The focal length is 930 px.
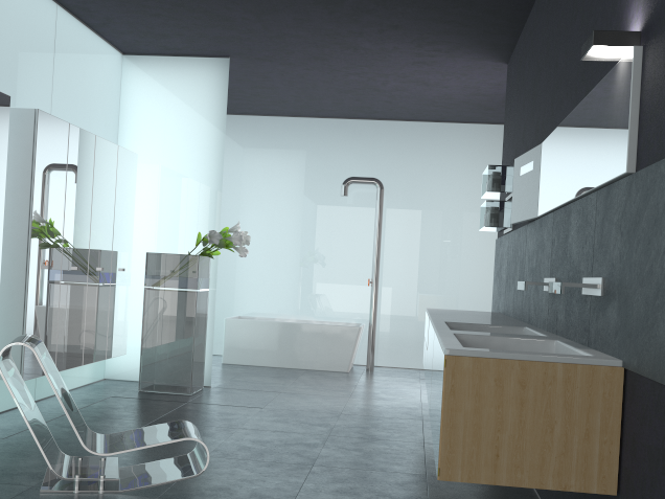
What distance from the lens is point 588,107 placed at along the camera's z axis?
494 cm

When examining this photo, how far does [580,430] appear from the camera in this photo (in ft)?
12.7

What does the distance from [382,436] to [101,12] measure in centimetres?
485

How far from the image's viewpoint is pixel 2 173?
6.86 metres

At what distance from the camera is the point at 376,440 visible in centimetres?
774

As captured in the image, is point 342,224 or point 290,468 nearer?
point 290,468

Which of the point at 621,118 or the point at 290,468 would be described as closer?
the point at 621,118

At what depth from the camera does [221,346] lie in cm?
1440

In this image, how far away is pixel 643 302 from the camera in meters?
3.58

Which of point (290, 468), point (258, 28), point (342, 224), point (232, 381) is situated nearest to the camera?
point (290, 468)

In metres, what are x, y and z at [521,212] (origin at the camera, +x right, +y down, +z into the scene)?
(1.46, -0.28, 7.27)

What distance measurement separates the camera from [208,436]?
293 inches

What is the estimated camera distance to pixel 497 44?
9512mm

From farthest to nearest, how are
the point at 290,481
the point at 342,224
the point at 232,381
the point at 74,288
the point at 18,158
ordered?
1. the point at 342,224
2. the point at 232,381
3. the point at 74,288
4. the point at 18,158
5. the point at 290,481

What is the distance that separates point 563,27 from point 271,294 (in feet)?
28.6

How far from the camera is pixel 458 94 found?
39.8 feet

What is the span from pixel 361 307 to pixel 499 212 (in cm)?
577

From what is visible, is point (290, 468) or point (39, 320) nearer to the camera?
point (290, 468)

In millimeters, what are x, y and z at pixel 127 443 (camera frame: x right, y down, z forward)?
(-1265, 1191, 5633)

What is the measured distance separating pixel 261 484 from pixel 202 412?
9.48 ft

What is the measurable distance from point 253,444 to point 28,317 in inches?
83.0

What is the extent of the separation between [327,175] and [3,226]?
7.43 meters

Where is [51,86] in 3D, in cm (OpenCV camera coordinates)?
(-265, -154, 871)
